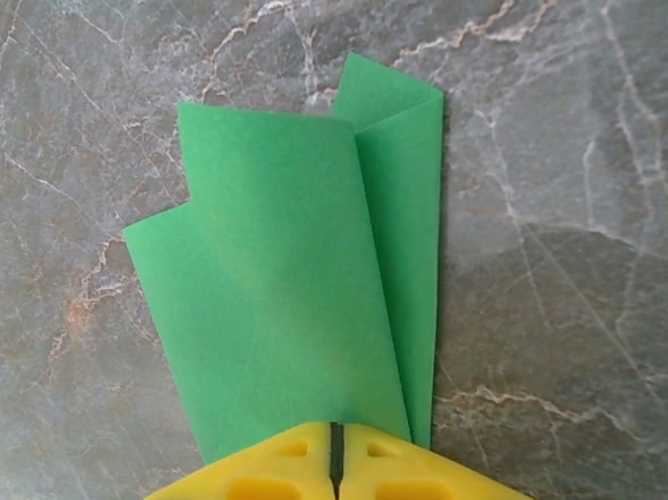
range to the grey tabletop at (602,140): 5.9 cm
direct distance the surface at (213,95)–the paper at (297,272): 3.4 cm
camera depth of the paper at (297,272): 8.3 cm
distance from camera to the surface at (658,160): 5.7 cm
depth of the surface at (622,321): 6.3 cm
